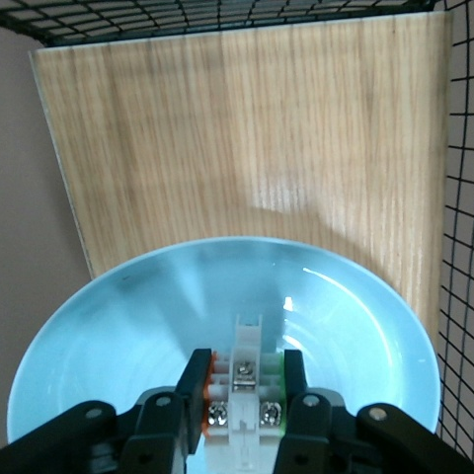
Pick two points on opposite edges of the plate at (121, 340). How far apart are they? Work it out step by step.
True size ≈ 14.8 cm
Edges: (32, 341), (425, 331)
Apparent size = √((425 - 32)² + (341 - 331)²) = 393 px
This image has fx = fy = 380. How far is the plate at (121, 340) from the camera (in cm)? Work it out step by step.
Distance = focal length × true size / apparent size = 380 × 14.8 / 393 = 14.3 cm
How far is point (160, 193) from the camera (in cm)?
15.1
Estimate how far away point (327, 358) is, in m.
0.166
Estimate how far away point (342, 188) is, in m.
0.161
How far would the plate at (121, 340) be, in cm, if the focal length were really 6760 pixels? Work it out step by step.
Distance = focal length × true size / apparent size = 6760 × 14.8 / 393 = 254.6 cm
